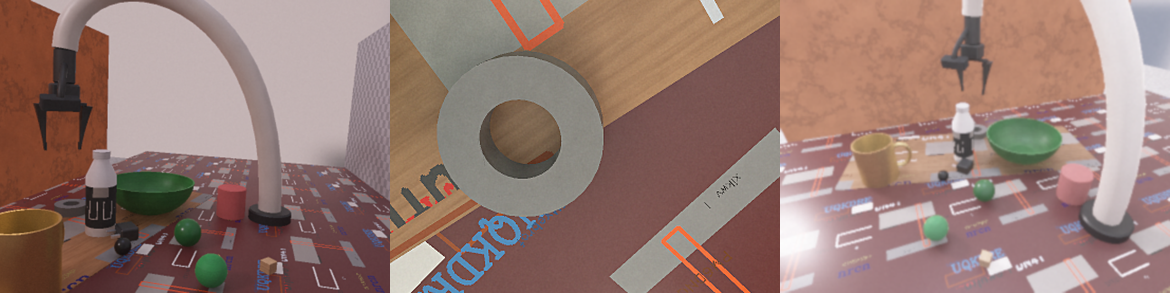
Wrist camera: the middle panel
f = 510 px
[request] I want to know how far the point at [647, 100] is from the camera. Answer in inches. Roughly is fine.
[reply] Somewhere near 8 inches.
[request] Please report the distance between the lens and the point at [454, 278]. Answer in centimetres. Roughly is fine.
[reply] 24 centimetres or so.
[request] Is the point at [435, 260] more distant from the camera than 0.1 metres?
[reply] yes
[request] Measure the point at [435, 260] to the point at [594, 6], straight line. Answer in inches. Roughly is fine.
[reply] ~5 inches
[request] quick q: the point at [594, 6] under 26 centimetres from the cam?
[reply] yes
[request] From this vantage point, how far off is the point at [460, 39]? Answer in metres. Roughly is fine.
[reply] That's 0.21 metres.
